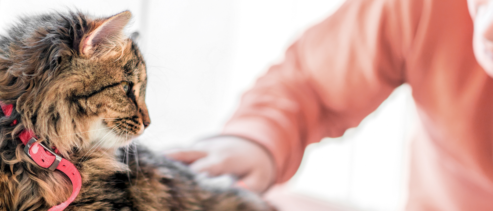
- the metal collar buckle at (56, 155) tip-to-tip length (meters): 0.026
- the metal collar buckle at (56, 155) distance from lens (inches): 8.5
